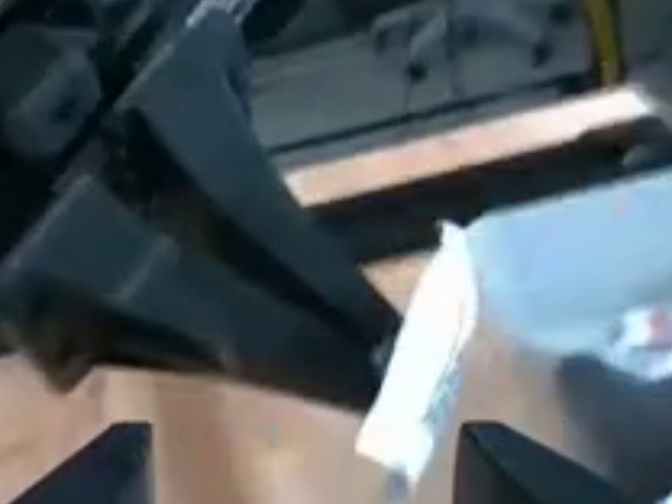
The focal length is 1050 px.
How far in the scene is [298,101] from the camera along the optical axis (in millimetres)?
3497

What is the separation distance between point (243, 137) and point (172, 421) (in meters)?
0.430

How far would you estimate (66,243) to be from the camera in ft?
0.601

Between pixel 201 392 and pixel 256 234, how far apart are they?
442mm

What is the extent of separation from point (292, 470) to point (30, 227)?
0.378 metres

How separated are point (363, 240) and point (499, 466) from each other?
645 millimetres

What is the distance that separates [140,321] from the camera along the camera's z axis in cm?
19.2

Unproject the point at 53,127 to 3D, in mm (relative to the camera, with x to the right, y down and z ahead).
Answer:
(-53, -23, 192)

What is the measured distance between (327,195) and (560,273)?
10.84 inches

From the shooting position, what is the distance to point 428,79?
11.326 ft

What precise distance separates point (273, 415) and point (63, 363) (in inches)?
15.64

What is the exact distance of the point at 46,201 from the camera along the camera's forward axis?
197 mm

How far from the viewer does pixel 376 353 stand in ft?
0.657

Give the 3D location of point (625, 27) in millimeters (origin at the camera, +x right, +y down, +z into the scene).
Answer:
(729, -574, 2793)

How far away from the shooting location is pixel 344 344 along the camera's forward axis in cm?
20.0

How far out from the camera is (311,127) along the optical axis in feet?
10.781

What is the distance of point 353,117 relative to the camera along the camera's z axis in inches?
130.14

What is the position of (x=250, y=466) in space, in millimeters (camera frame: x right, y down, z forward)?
(-47, 116, 559)
